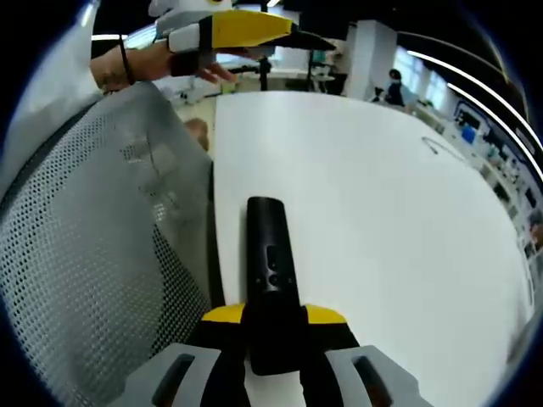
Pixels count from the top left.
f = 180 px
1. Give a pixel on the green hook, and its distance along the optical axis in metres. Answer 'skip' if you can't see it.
skip
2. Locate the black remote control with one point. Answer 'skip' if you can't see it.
(270, 254)
